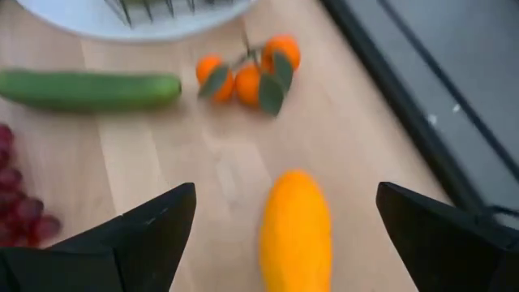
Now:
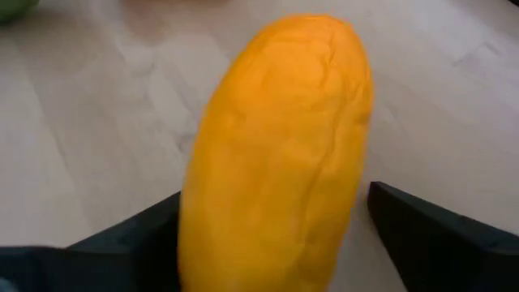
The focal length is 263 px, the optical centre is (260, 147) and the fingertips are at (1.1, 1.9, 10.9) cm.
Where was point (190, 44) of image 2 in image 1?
[243, 144]
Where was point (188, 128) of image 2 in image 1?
[236, 199]
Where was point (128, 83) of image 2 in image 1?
[207, 163]
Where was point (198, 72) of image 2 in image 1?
[245, 165]
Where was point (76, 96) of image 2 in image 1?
[179, 165]
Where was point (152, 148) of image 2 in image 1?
[216, 208]
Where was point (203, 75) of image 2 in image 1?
[247, 168]
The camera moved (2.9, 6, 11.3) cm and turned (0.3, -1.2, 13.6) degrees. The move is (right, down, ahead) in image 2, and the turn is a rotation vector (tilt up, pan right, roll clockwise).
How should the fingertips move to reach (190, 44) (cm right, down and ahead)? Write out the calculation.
In image 1: (243, 144)
Lens distortion: small
Corrected for the turn = (243, 144) rotated by (-0.3, 1.2, -13.6) degrees = (248, 149)
Disparity in y = 149 - 44 = 105 px
Pixels from centre = 149 - 147 = 2 px
Depth = (focal length * move down - pixels from centre * move ahead) / disparity = (263 * 6 - 2 * 11.3) / 105 = (1578 - 22.6) / 105 = 1555.4 / 105 = 14.8 cm
Right of the camera = (x - centre x) * depth / focal length = (190 - 260) * 14.8 / 263 = -3.9 cm
Down from the camera = (y - centre y) * depth / focal length = (44 - 147) * 14.8 / 263 = -5.8 cm
From the fingertips = (right, down, depth) - fingertips = (-3.9, -5.8, 14.8) - (1.1, 1.9, 10.9) = (-5.0, -7.7, 3.9) cm
Would closing now pinch that exact spot? no
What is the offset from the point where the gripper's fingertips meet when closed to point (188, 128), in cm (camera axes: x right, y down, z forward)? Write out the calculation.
In image 1: (236, 199)
Lens distortion: small
Corrected for the turn = (236, 199) rotated by (-0.3, 1.2, -13.6) degrees = (255, 204)
Disparity in y = 204 - 128 = 76 px
Pixels from centre = 204 - 147 = 57 px
Depth = (focal length * move down - pixels from centre * move ahead) / disparity = (263 * 6 - 57 * 11.3) / 76 = (1578 - 644.1) / 76 = 933.9 / 76 = 12.3 cm
Right of the camera = (x - centre x) * depth / focal length = (188 - 260) * 12.3 / 263 = -3.4 cm
Down from the camera = (y - centre y) * depth / focal length = (128 - 147) * 12.3 / 263 = -0.9 cm
From the fingertips = (right, down, depth) - fingertips = (-3.4, -0.9, 12.3) - (1.1, 1.9, 10.9) = (-4.5, -2.8, 1.4) cm
Would closing now pinch that exact spot? no
